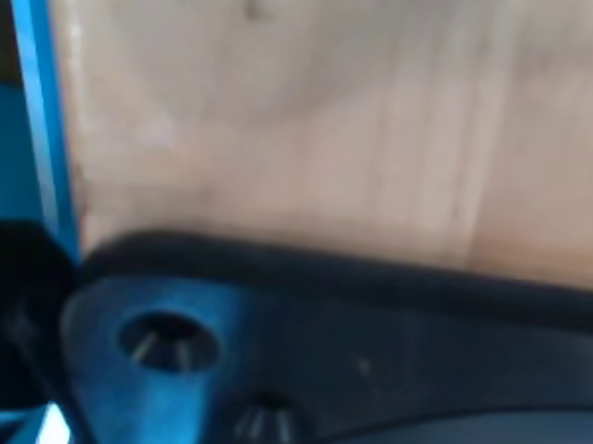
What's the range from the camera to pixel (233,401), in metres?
0.146 m.
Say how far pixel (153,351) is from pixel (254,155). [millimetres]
32 mm.
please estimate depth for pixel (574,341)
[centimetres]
13.0 cm.
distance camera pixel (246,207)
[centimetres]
12.9 cm.
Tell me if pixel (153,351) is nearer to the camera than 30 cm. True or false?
True.
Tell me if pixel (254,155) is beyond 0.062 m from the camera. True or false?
True.
